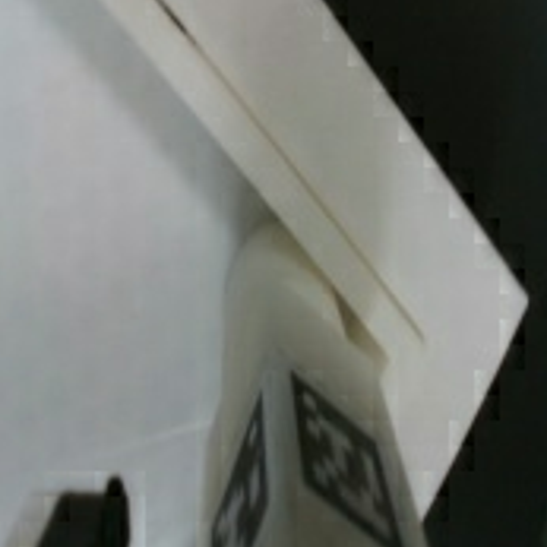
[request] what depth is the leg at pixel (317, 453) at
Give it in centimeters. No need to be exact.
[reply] 8 centimeters.
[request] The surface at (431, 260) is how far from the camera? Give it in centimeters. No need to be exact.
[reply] 12 centimeters.
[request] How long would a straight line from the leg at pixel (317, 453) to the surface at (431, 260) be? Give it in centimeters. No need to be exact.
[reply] 6 centimeters.
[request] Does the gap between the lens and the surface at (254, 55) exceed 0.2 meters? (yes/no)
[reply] No.
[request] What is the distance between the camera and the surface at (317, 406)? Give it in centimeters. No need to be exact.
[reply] 9 centimeters.
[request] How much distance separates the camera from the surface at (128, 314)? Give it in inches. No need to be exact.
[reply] 6 inches.
